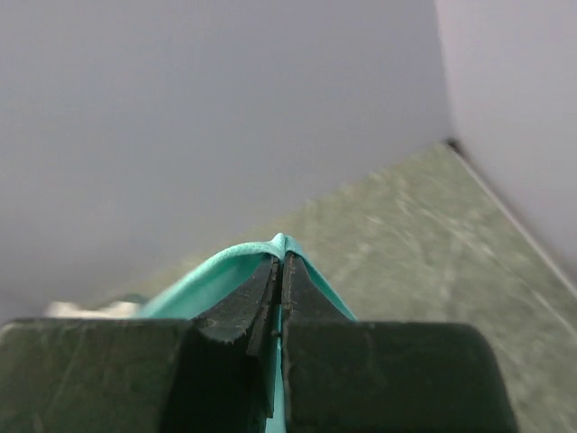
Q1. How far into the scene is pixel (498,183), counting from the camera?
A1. 26 inches

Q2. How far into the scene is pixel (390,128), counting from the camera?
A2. 30 inches

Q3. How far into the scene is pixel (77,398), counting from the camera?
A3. 1 inch

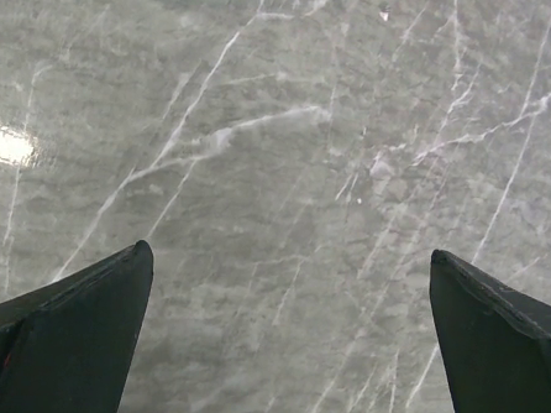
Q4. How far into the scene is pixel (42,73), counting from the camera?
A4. 11 inches

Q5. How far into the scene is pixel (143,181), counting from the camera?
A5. 12 inches

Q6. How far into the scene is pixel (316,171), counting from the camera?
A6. 14 inches

